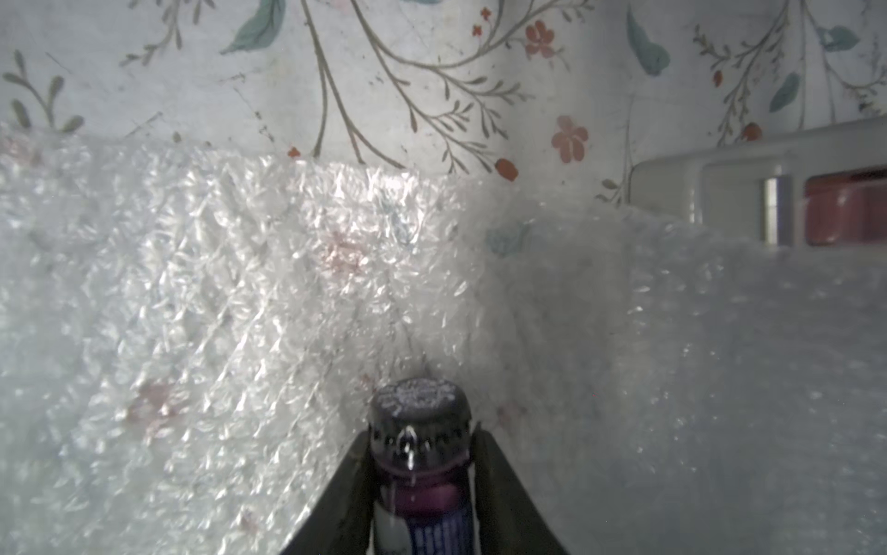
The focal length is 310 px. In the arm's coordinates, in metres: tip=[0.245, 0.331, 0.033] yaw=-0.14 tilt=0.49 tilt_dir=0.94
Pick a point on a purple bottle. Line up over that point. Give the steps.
Purple bottle: pixel (420, 413)
Where the gripper would land: (432, 450)
Gap right in the image ≈ -0.008 m
Gap up in the image ≈ 0.018 m
Image right, in the arm's axes = (cos(yaw), sin(yaw)) = (cos(-0.14), sin(-0.14)) = (0.990, -0.140)
Image up, in the arm's axes = (-sin(yaw), cos(yaw)) = (0.140, 0.990)
Move = gap right * image right + gap up * image up = -0.008 * (0.990, -0.140) + 0.018 * (0.140, 0.990) = (-0.005, 0.019) m
Goal = tip + move = (0.245, 0.331) + (-0.005, 0.019) = (0.240, 0.350) m
Distance to move = sqrt((-0.005)^2 + 0.019^2) = 0.01965 m
Lined up before moving (within 0.02 m)? 0.01965 < 0.02, so yes
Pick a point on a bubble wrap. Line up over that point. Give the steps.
Bubble wrap: pixel (223, 290)
Where the gripper would land: (432, 450)
Gap right in the image ≈ -0.063 m
Gap up in the image ≈ 0.045 m
Image right, in the arm's axes = (cos(yaw), sin(yaw)) = (cos(-0.14), sin(-0.14)) = (0.990, -0.140)
Image up, in the arm's axes = (-sin(yaw), cos(yaw)) = (0.140, 0.990)
Move = gap right * image right + gap up * image up = -0.063 * (0.990, -0.140) + 0.045 * (0.140, 0.990) = (-0.056, 0.053) m
Goal = tip + move = (0.245, 0.331) + (-0.056, 0.053) = (0.189, 0.384) m
Distance to move = sqrt((-0.056)^2 + 0.053^2) = 0.077 m
Lined up before moving (within 0.02 m)? 0.077 >= 0.02, so no
